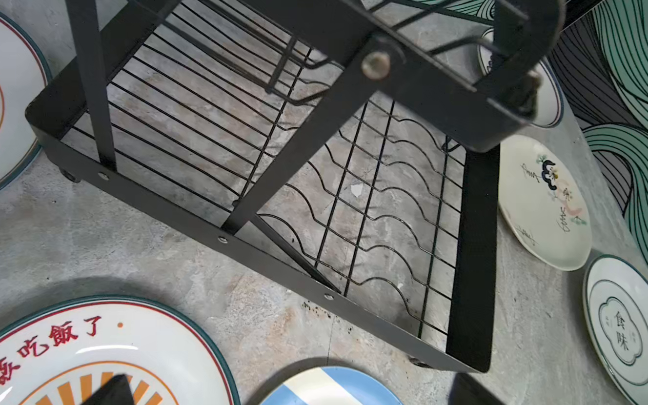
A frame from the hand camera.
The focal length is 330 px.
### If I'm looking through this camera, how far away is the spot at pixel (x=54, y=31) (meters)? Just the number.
0.289

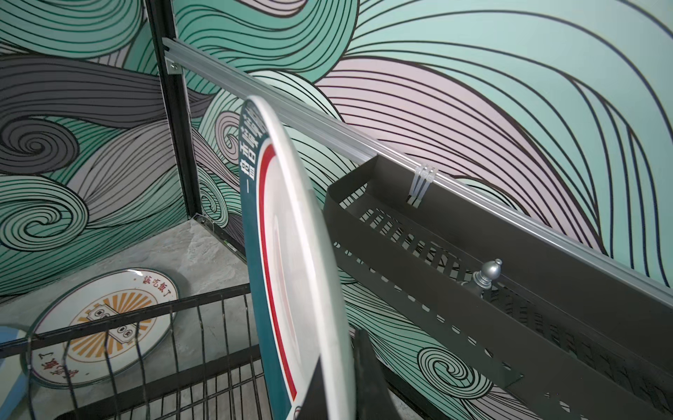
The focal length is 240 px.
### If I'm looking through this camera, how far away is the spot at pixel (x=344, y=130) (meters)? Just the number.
0.321

